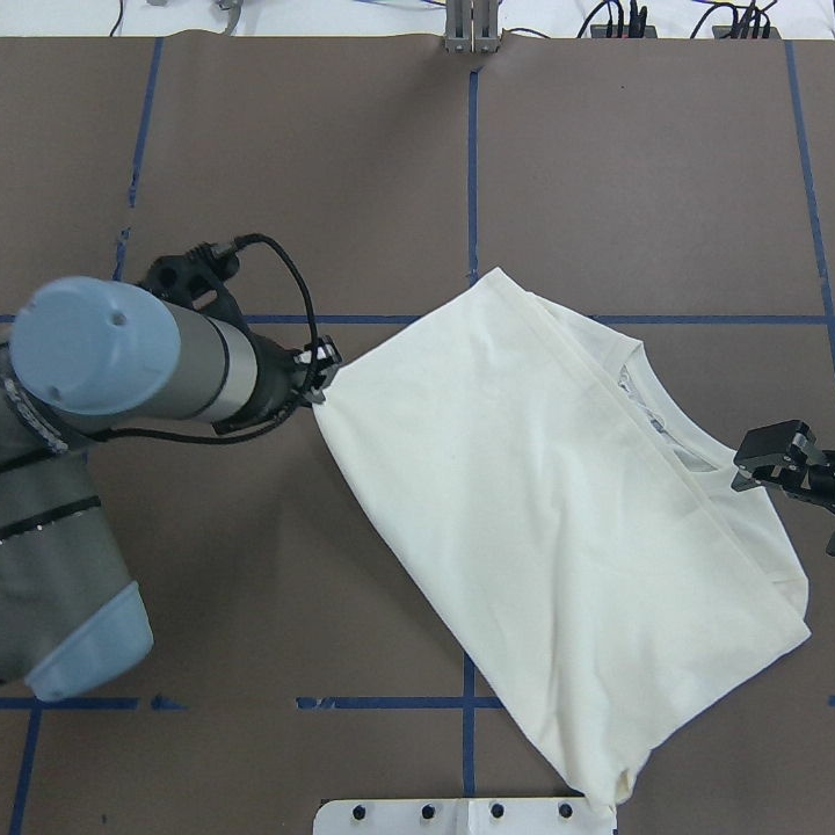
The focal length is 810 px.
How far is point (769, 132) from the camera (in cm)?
98.9
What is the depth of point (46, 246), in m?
0.93
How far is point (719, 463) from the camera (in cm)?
84.0
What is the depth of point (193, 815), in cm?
71.9
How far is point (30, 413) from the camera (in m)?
0.47
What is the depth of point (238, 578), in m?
0.80
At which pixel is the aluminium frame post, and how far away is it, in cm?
(470, 26), 99.5 cm
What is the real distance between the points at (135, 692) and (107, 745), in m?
0.05
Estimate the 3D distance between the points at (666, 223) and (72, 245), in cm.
68.5
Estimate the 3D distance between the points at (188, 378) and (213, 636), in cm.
36.9
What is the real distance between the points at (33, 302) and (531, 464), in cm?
49.6
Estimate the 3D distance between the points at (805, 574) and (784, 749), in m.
0.16
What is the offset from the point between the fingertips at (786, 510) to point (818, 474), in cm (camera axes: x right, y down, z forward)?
-1.4, -3.5, -9.7
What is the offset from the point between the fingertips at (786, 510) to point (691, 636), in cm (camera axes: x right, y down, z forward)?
-4.5, 13.2, 12.2
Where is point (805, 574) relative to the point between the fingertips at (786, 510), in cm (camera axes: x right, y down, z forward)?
7.4, 8.0, 15.3
